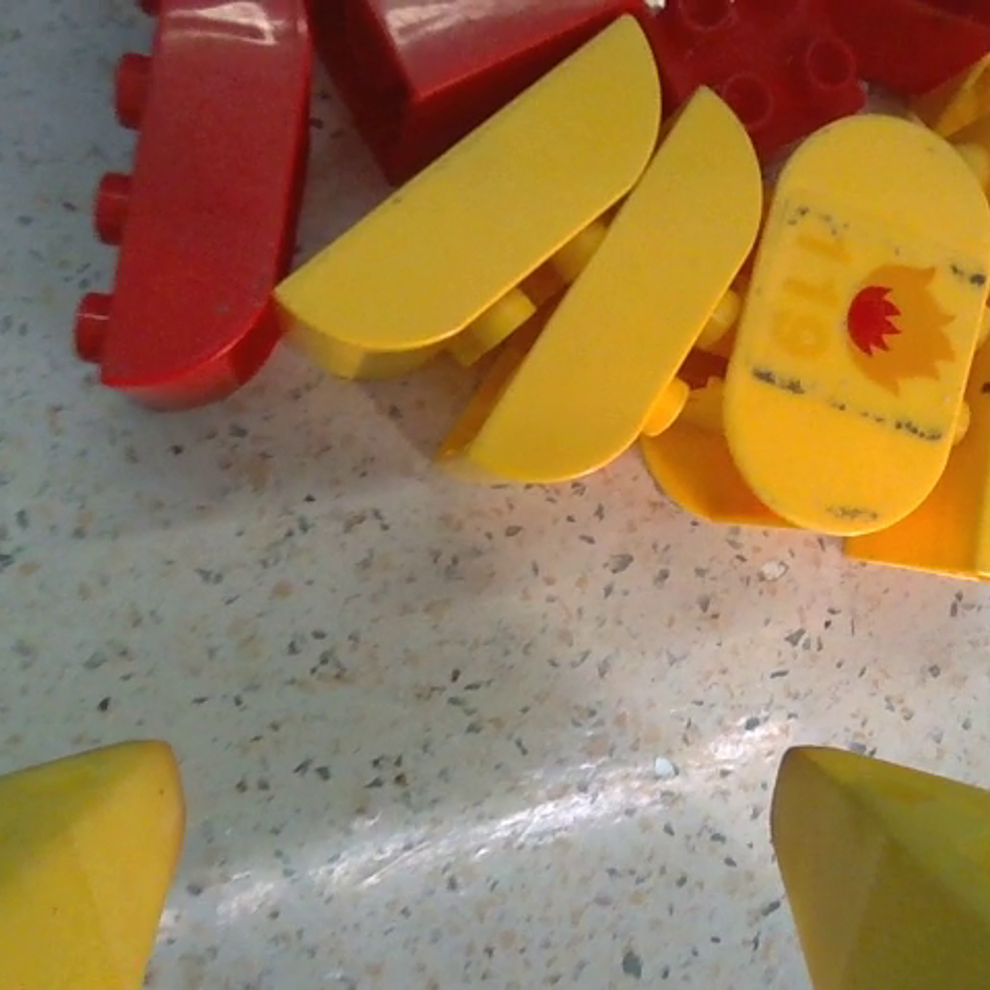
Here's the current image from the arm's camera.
[request] Looking from the camera, where would a wedge on the curved yellow brick located at (865, 318) stop it from drifting sideways into the yellow-orange lego located at (444, 269), left or right?
A) right
B) left
[reply] B)
[request] Loading items starting from the right side of the image, is the curved yellow brick located at (865, 318) loaded before or after the yellow-orange lego located at (444, 269)?
A) after
B) before
[reply] B)
